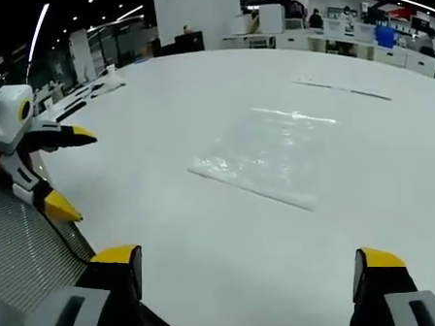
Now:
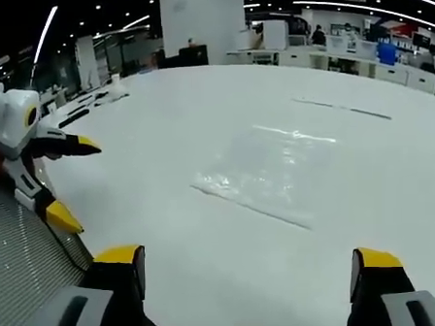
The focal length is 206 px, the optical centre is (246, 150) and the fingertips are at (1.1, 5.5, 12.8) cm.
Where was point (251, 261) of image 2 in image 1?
[252, 245]
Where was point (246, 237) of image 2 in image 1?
[245, 220]
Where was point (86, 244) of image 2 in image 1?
[85, 234]
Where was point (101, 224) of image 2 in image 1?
[99, 215]
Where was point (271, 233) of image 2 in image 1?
[271, 216]
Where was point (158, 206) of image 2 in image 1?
[156, 192]
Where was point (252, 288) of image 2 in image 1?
[253, 274]
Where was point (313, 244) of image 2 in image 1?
[314, 227]
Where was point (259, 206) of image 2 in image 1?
[258, 188]
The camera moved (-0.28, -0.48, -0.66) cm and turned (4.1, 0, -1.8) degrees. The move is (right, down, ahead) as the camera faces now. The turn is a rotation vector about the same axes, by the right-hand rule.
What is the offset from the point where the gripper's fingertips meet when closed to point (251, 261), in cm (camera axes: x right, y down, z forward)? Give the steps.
In image 1: (252, 245)
Lens distortion: too large to triangulate
Estimated depth ≈ 17.8 cm
Right of the camera ≈ 0.5 cm
Down from the camera ≈ 10.7 cm
Offset = (right, down, depth) - fingertips = (0.5, 10.7, 17.8) - (1.1, 5.5, 12.8) = (-0.6, 5.2, 5.0) cm
Between the fingers? no
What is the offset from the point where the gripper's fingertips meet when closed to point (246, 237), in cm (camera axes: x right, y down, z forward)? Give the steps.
In image 1: (245, 220)
Lens distortion: small
Corrected for the turn = (245, 220) rotated by (-4.1, 0, 1.8) degrees = (242, 237)
Parallax in x = 242 - 246 = -4 px, too small to triangulate
Estimated depth ≈ 20.4 cm
Right of the camera ≈ 0.0 cm
Down from the camera ≈ 9.2 cm
Offset = (right, down, depth) - fingertips = (0.0, 9.2, 20.4) - (1.1, 5.5, 12.8) = (-1.1, 3.7, 7.6) cm
Between the fingers? no
